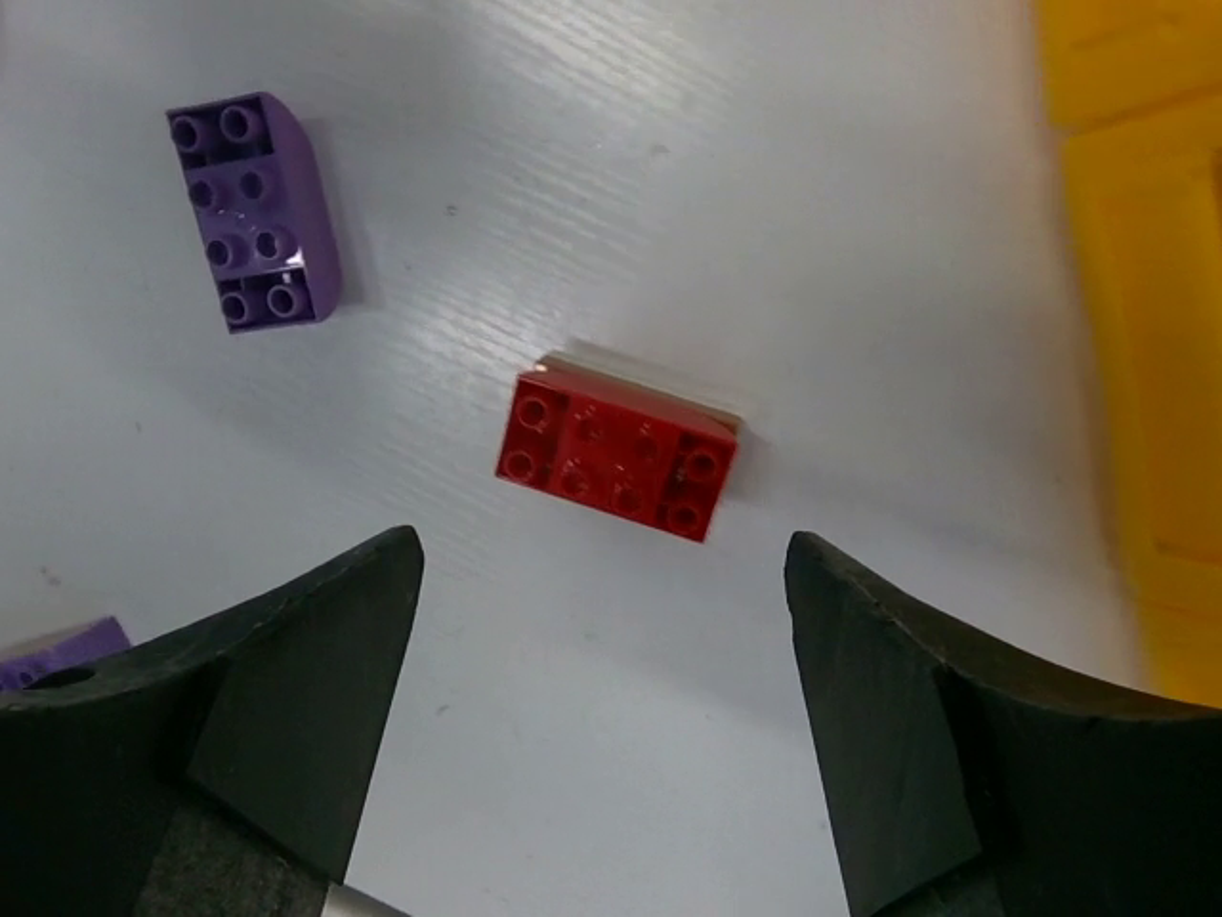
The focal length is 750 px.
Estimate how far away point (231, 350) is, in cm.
24.8
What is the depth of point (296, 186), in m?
0.212
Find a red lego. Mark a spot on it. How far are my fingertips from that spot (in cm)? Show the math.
Where the fingertips would meet: at (599, 547), depth ≈ 14.9 cm
Red lego: at (617, 455), depth ≈ 20.6 cm
Ahead = object depth - fingertip depth = 20.6 - 14.9 = 5.7 cm
Right of the fingertips ≈ 0.3 cm
Down from the fingertips ≈ -1.8 cm
Total distance = √(ahead² + right² + down²) = √(5.7² + 0.3² + (-1.8)²) = 6.0 cm
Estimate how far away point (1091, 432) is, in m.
0.213
